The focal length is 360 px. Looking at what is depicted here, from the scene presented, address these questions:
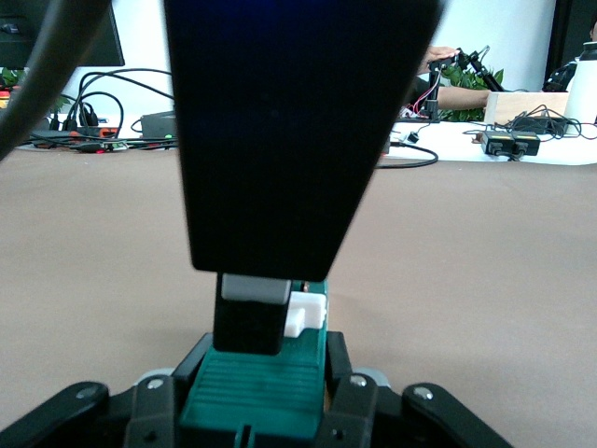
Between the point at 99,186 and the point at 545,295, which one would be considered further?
the point at 99,186

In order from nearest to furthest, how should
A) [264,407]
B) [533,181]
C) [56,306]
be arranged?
[264,407] < [56,306] < [533,181]

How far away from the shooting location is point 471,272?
0.828ft

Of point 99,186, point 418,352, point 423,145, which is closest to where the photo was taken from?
point 418,352

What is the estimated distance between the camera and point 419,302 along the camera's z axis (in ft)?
0.715

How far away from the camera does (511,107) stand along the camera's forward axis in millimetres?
1080

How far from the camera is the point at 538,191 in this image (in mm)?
427

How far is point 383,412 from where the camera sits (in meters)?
0.107

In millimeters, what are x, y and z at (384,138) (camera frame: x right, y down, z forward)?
(17, -18, 73)

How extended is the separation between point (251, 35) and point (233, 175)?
0.028 meters

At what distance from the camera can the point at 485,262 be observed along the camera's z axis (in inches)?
10.40

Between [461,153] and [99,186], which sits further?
[461,153]

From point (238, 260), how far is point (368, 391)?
2.39 inches

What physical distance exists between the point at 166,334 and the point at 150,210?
20.7cm

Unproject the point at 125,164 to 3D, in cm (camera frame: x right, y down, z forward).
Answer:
(-26.7, -9.6, 54.7)

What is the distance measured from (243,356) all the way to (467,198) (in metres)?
0.356

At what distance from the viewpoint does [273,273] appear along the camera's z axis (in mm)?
89

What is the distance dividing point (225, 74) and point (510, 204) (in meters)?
0.399

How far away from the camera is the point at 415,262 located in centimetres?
26.5

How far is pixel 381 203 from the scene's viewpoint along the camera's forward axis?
15.39 inches

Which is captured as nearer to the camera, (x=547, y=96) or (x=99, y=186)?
(x=99, y=186)

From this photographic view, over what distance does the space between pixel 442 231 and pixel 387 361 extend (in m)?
0.178

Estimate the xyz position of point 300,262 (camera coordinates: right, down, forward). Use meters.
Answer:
(0.000, 0.008, 0.087)
